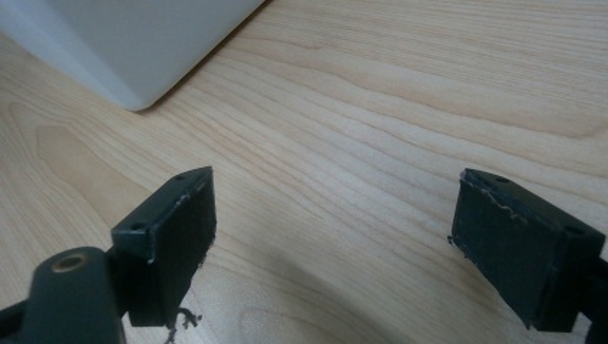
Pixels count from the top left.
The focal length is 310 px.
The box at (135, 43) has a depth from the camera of sixteen centimetres.
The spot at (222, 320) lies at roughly eleven centimetres from the camera.
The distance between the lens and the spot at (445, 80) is fourteen centimetres.
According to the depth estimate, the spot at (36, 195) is seventeen centimetres from the camera.
